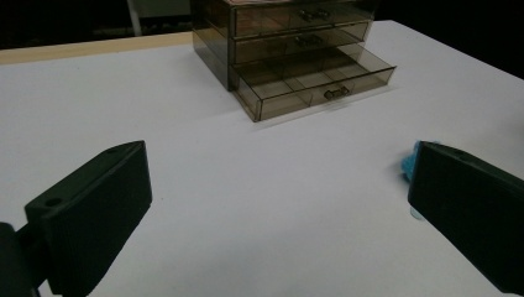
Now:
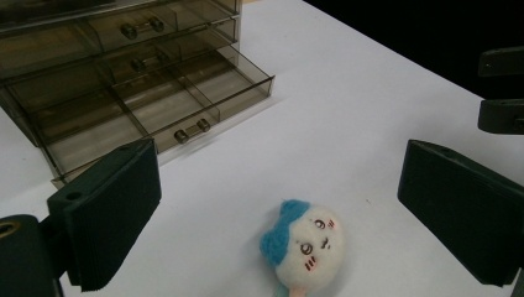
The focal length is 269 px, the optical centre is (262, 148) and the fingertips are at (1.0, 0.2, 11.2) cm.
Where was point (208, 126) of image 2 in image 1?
[346, 94]
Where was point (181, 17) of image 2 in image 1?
[336, 13]
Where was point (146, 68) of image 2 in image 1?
[307, 47]
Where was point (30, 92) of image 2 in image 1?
[241, 49]
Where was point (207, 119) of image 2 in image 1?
[347, 87]
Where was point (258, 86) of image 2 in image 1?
[381, 72]
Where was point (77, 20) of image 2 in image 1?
[284, 3]
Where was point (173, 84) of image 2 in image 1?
[314, 67]
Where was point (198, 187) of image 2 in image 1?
[342, 130]
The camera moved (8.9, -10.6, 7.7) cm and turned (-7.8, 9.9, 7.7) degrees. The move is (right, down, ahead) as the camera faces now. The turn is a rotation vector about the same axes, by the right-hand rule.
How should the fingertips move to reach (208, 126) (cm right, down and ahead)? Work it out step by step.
In image 1: (346, 94)
Lens distortion: small
Corrected for the turn = (346, 94) rotated by (7.8, -9.9, -7.7) degrees = (289, 49)
Parallax in x = 289 - 208 = 81 px
Pixels from centre = 289 - 262 = 27 px
Depth = (focal length * move right - pixels from centre * move ahead) / parallax = (269 * 8.9 - 27 * 7.7) / 81 = (2394.1 - 207.9) / 81 = 2186.2 / 81 = 27.0 cm
Right of the camera = (x - centre x) * depth / focal length = (208 - 262) * 27.0 / 269 = -5.4 cm
Down from the camera = (y - centre y) * depth / focal length = (126 - 148) * 27.0 / 269 = -2.2 cm
From the fingertips = (right, down, depth) - fingertips = (-5.4, -2.2, 27.0) - (1.0, 0.2, 11.2) = (-6.4, -2.4, 15.8) cm
If I closed now, would that point be between the fingertips? no
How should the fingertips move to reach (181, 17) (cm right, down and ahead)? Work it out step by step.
In image 1: (336, 13)
Lens distortion: small
Corrected for the turn = (336, 13) rotated by (7.8, -9.9, -7.7) degrees = (270, -38)
Parallax in x = 270 - 181 = 89 px
Pixels from centre = 270 - 262 = 8 px
Depth = (focal length * move right - pixels from centre * move ahead) / parallax = (269 * 8.9 - 8 * 7.7) / 89 = (2394.1 - 61.6) / 89 = 2332.5 / 89 = 26.2 cm
Right of the camera = (x - centre x) * depth / focal length = (181 - 262) * 26.2 / 269 = -7.9 cm
Down from the camera = (y - centre y) * depth / focal length = (17 - 148) * 26.2 / 269 = -12.8 cm
From the fingertips = (right, down, depth) - fingertips = (-7.9, -12.8, 26.2) - (1.0, 0.2, 11.2) = (-8.9, -13.0, 15.0) cm
If I closed now, would that point be between the fingertips? no
